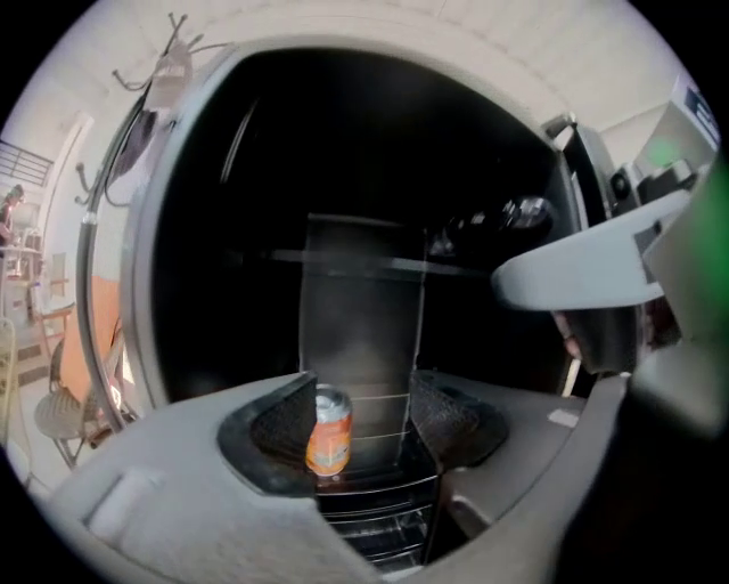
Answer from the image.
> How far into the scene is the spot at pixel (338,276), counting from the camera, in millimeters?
About 378 mm from the camera.
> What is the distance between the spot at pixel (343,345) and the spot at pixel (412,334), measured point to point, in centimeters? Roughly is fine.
Best guess: 17 cm.
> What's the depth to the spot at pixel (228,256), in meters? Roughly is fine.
0.11 m, roughly.
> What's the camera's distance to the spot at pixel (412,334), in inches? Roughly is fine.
16 in from the camera.
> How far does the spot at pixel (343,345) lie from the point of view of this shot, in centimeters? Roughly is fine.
It's about 39 cm away.
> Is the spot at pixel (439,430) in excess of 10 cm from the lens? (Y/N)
N
